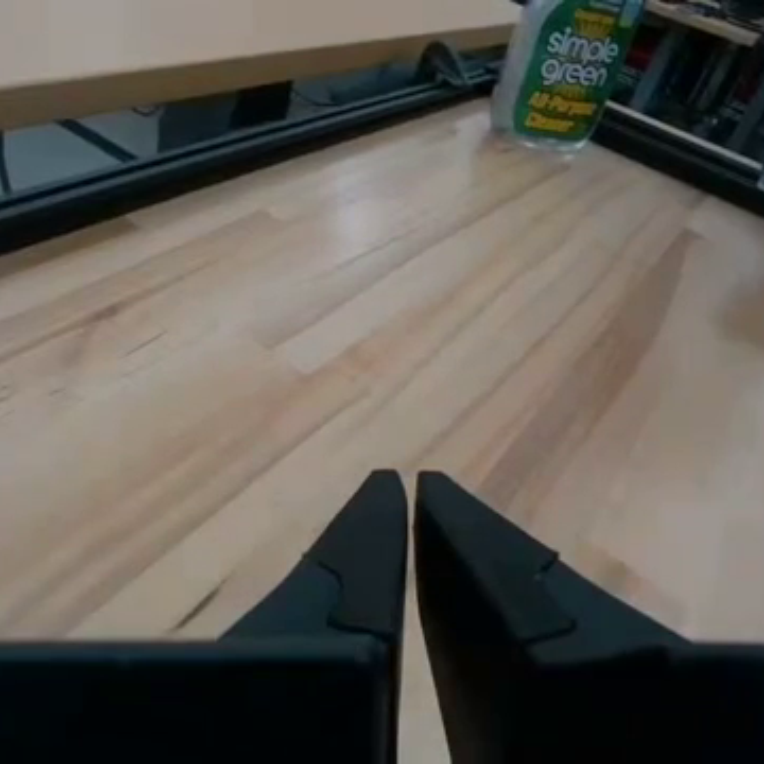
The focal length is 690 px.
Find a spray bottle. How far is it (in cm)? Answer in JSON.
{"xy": [574, 32], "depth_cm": 58.2}
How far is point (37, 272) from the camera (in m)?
0.338
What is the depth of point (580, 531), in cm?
28.9
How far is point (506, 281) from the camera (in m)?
0.439
